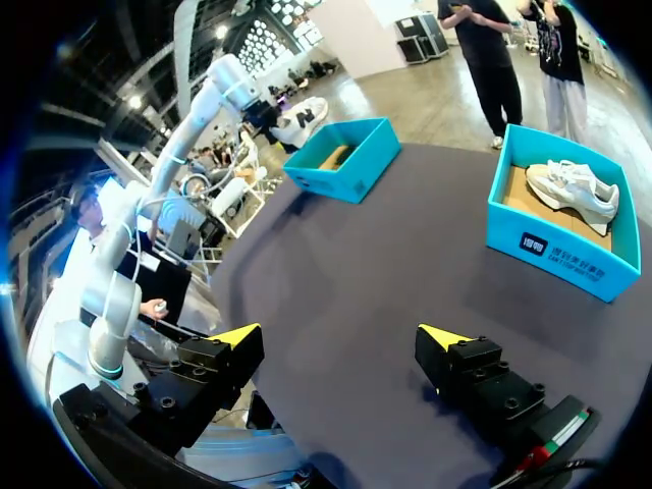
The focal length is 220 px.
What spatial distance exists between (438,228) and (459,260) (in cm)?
10.3

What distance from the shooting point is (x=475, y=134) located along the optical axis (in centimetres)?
159.6

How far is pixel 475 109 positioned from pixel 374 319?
2761 millimetres

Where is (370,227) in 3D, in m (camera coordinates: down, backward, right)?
(-0.064, -0.600, 0.085)

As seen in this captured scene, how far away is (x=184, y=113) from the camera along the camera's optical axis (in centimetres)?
460.1

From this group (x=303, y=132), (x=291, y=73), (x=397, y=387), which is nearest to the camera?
(x=397, y=387)

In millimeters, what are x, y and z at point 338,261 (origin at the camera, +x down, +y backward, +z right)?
(30, -596, -5)

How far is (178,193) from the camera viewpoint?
2.563 m

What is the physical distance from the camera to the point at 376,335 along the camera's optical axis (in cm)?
43.3

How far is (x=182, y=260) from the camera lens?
83.78 inches

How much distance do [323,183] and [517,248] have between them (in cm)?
60.4

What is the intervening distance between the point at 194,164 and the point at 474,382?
3790mm

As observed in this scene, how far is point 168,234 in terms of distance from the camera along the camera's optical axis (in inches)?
101.77

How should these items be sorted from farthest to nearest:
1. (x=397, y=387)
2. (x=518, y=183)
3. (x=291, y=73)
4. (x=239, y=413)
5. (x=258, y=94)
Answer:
(x=291, y=73), (x=239, y=413), (x=258, y=94), (x=518, y=183), (x=397, y=387)

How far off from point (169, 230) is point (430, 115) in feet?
13.199

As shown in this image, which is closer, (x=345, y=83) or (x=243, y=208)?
(x=243, y=208)

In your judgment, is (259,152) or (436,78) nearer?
(436,78)

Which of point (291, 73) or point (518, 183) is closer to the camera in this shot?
point (518, 183)

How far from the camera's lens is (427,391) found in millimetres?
316

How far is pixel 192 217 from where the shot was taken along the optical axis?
274.2 centimetres

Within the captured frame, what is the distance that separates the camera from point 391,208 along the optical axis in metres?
0.595

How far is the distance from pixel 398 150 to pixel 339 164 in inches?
10.33

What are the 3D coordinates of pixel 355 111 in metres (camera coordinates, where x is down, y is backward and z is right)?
(-2.457, -3.218, 0.259)
